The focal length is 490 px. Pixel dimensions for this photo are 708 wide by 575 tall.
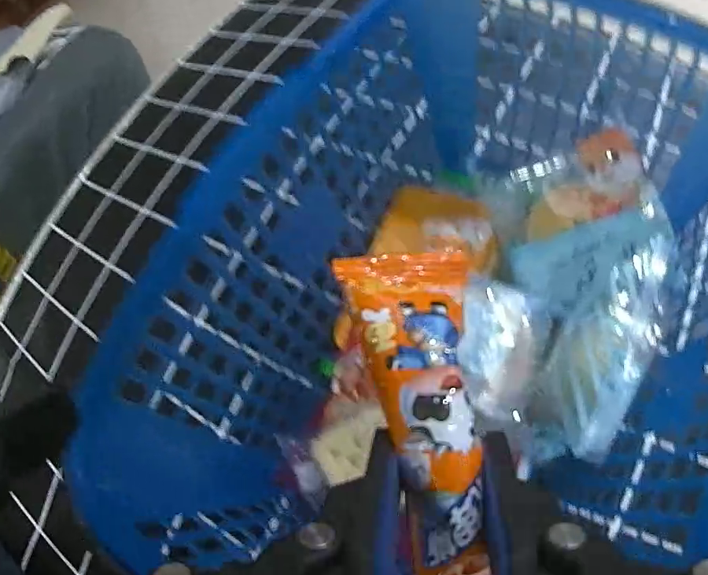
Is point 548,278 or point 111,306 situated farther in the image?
point 111,306

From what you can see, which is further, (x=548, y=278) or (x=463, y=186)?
(x=463, y=186)

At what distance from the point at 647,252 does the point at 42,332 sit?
1.255ft

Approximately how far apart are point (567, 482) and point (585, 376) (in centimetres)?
7.8

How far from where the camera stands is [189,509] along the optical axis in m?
0.154

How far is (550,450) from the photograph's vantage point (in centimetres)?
19.6

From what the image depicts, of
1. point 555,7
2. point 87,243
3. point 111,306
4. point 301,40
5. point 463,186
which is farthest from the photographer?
point 301,40

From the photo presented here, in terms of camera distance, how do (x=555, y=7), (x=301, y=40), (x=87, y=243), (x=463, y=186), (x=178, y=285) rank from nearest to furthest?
1. (x=178, y=285)
2. (x=555, y=7)
3. (x=463, y=186)
4. (x=87, y=243)
5. (x=301, y=40)

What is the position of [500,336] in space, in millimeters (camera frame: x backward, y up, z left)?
(-180, -19, -57)

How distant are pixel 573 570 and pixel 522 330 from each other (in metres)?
0.128

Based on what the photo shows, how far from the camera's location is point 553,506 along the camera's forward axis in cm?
7.8

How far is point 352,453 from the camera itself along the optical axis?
19.4cm

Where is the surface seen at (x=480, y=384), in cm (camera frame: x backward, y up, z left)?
(-17.6, -3.7, -4.7)

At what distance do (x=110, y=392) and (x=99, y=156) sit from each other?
324 millimetres

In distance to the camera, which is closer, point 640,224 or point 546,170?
point 640,224

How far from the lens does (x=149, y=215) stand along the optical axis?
32.7cm

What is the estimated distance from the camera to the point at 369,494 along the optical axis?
0.085 meters

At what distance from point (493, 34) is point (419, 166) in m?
0.084

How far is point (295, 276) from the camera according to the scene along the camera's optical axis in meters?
0.204

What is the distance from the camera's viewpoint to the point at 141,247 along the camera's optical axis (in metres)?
0.316

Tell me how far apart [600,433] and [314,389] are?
144 mm

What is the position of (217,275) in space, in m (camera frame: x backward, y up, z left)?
(-0.163, 0.004, 0.047)

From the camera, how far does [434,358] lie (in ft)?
0.346
